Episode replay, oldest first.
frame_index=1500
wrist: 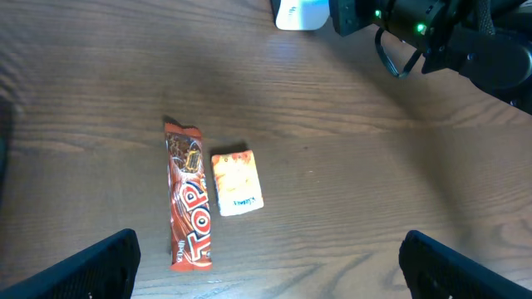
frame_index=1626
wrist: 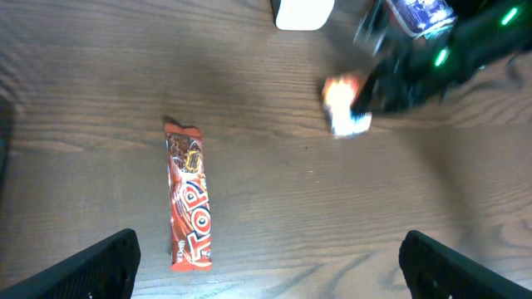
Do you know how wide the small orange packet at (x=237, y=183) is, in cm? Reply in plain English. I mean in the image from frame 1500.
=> Edge to edge, the small orange packet at (x=237, y=183) spans 5 cm.
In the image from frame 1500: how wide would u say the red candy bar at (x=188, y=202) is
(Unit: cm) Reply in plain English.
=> To grasp the red candy bar at (x=188, y=202), the gripper must open about 4 cm.
